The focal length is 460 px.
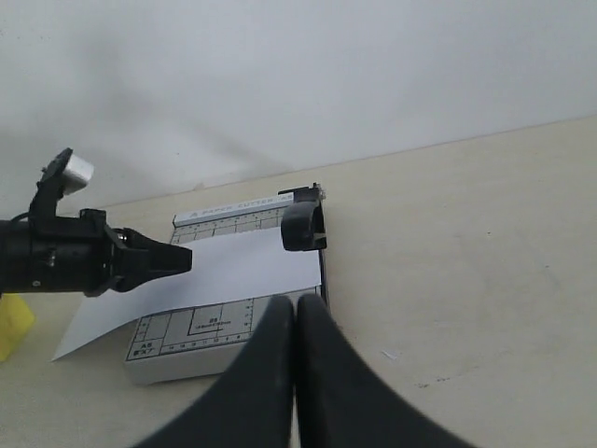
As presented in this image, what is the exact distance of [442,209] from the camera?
561mm

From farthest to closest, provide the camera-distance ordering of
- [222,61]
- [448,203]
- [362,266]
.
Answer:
[222,61]
[448,203]
[362,266]

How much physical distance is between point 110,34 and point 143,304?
14.87 inches

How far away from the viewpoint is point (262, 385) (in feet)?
0.248

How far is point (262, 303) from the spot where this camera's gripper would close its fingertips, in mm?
317

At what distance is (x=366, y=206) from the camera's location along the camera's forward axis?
1.985ft

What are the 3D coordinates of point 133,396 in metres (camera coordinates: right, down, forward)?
(-0.147, 0.174, 0.419)

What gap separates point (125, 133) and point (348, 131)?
34.1 centimetres

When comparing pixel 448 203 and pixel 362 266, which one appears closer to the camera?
pixel 362 266

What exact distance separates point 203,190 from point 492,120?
0.460m

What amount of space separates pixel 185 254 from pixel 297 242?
0.209 meters

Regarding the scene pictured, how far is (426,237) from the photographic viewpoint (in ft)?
1.712

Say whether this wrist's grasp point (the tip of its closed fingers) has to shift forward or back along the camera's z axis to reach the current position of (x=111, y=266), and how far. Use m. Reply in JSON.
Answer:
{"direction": "forward", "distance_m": 0.252}

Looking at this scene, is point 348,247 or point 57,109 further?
point 57,109

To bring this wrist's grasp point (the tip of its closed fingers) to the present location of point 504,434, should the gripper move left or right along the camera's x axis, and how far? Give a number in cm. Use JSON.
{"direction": "right", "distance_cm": 14.3}

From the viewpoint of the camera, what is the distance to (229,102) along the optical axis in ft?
2.217

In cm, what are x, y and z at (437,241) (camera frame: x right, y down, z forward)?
(15.6, 4.2, 51.1)

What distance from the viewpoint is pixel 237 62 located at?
2.102 feet

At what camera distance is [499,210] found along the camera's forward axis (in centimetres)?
53.4

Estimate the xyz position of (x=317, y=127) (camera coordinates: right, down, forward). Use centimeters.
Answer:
(3.2, -11.6, 69.5)

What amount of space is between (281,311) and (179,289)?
15.41 inches

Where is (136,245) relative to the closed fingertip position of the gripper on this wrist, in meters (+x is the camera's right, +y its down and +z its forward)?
(-0.137, 0.004, 0.277)

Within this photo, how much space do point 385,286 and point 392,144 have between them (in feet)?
0.993

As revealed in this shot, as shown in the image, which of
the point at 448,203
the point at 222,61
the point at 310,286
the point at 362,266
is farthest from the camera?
the point at 222,61

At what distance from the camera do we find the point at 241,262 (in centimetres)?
48.9

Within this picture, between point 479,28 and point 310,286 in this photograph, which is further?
point 479,28

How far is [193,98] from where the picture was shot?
67.3cm
